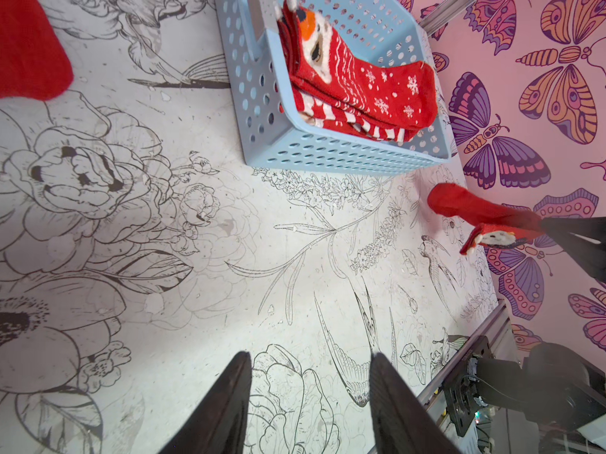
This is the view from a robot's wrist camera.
(1) Give me the depth of point (307, 173). Answer in m.
Solution: It's roughly 0.281 m from the lens.
(2) Is point (159, 357) nearer to the camera than point (205, 44), or the other way round?
Solution: That would be point (159, 357).
(3) depth check: point (144, 190) vs point (467, 145), which is farther
Solution: That would be point (467, 145).
(4) Is distance camera to point (238, 392) smaller than 0.2 m?
Solution: Yes
